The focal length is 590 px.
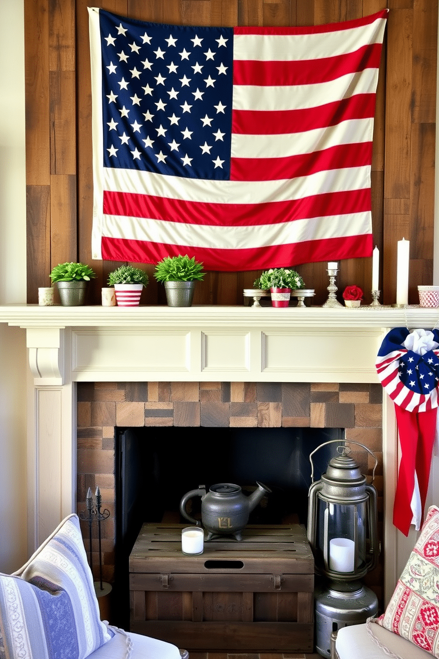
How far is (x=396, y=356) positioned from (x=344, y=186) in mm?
773

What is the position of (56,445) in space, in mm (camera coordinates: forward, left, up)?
(2611, 711, -505)

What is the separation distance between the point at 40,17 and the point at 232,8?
825 millimetres

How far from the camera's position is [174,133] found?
8.50ft

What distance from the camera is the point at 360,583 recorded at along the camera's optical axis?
8.22 ft

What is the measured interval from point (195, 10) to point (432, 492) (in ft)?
7.73

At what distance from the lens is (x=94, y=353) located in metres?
2.58

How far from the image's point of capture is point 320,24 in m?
2.54

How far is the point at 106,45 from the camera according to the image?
8.35ft

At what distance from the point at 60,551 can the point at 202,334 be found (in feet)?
3.39

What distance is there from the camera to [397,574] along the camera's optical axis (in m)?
2.59

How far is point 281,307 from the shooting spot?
243 centimetres

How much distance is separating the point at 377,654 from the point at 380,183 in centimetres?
183

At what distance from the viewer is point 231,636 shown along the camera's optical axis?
2.46 meters

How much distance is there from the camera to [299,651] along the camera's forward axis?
2.45 meters

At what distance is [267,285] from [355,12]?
124 centimetres

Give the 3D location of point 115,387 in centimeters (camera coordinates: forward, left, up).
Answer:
(266, 46, -26)

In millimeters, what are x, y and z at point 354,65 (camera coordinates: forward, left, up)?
(2519, -580, 1127)
